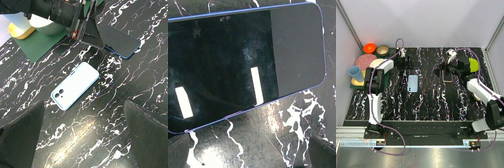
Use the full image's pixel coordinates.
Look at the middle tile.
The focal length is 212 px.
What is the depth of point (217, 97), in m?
0.150
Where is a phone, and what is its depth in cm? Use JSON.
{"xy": [233, 65], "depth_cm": 15.1}
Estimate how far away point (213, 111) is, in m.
0.151
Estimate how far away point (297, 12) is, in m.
0.168
